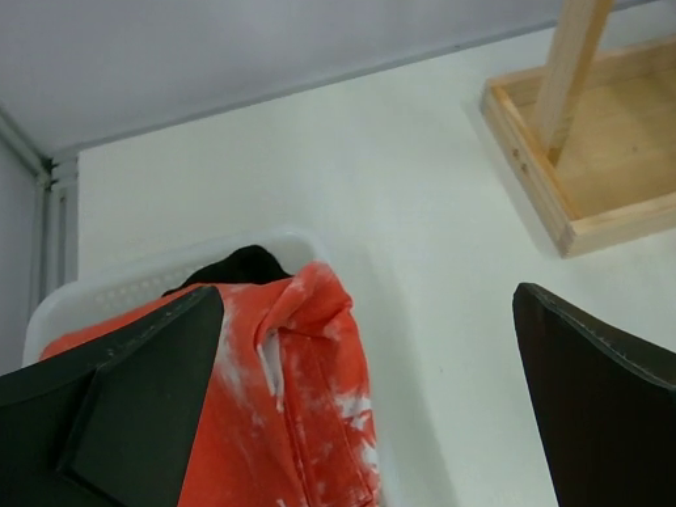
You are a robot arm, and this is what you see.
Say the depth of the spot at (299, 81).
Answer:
72.3 cm.
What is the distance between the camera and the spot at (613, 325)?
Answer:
49.1 cm.
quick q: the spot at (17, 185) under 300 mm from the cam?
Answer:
No.
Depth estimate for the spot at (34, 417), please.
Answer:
7.1 cm.
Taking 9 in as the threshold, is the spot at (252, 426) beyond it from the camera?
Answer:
Yes.
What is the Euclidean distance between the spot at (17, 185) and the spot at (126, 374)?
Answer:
69.0 cm.
